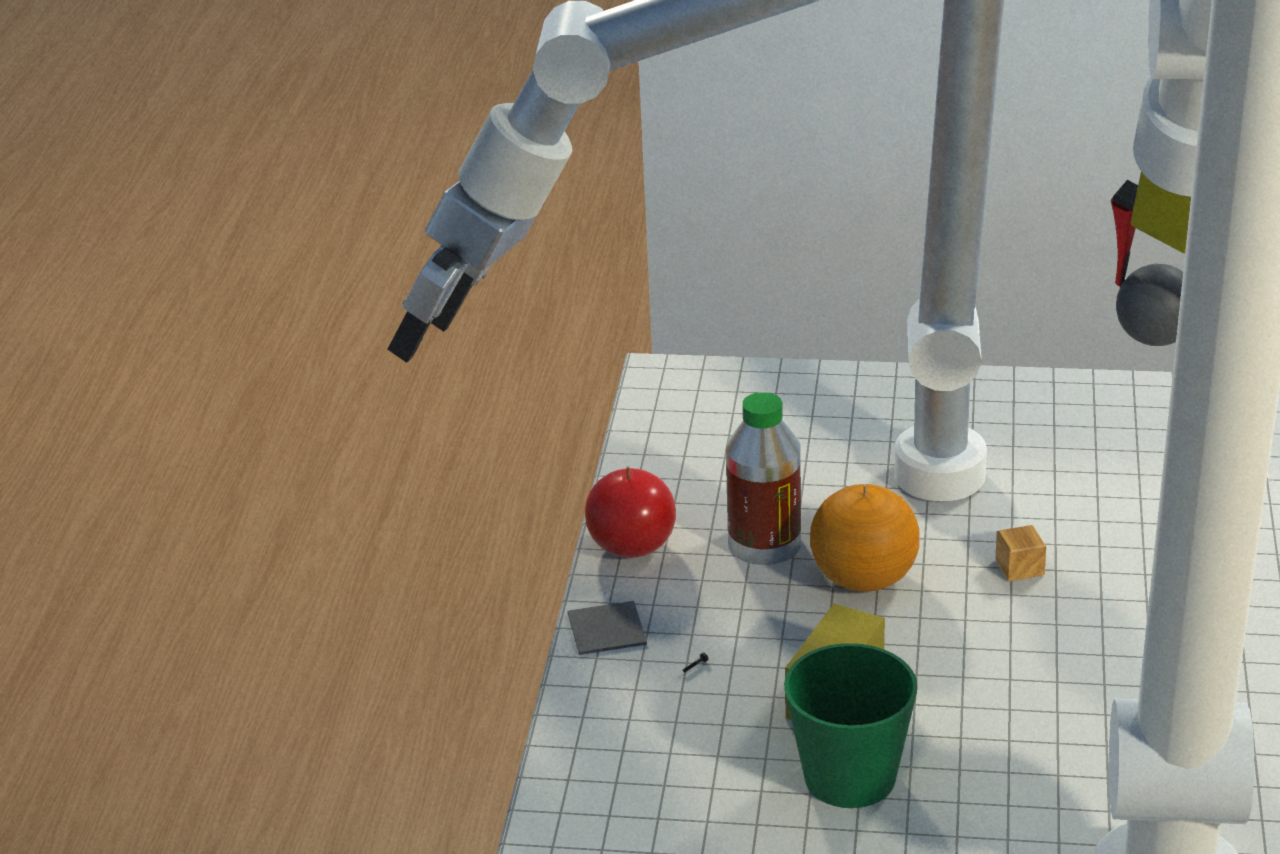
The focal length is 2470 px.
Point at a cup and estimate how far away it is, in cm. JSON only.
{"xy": [850, 699], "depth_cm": 169.7}
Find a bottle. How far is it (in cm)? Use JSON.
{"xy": [763, 484], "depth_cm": 185.5}
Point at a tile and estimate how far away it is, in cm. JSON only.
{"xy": [606, 627], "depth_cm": 183.5}
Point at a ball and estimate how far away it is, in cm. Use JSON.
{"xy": [1151, 304], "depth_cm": 166.9}
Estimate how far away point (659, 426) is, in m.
2.06
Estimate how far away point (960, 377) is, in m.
1.89
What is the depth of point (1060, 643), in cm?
180.2
